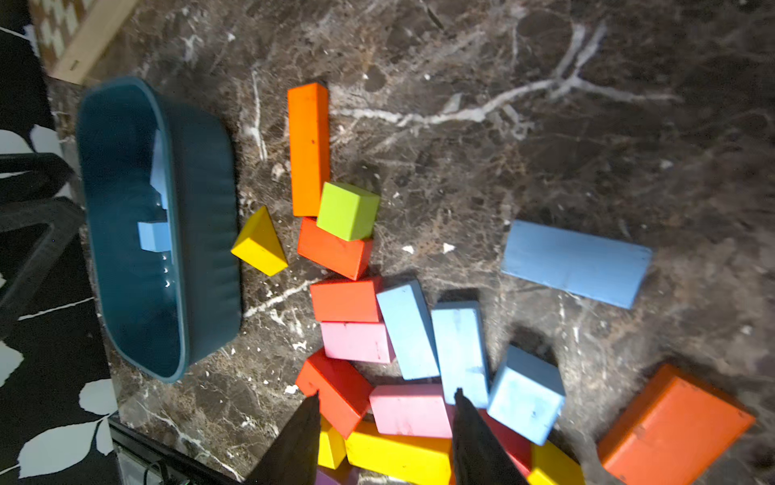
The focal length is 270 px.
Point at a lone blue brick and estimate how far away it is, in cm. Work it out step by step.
Pixel: (576, 265)
Edges: (569, 292), (583, 233)
Span in the image = sqrt((583 - 569)**2 + (292 - 233)**2) = 61 px
True span ~ 2.9 cm
Distance from the camera = focal length * true span / span in the image = 270 * 2.9 / 61 = 12.8 cm
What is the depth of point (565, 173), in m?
0.148
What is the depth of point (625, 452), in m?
0.140
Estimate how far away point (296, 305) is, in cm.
25.4
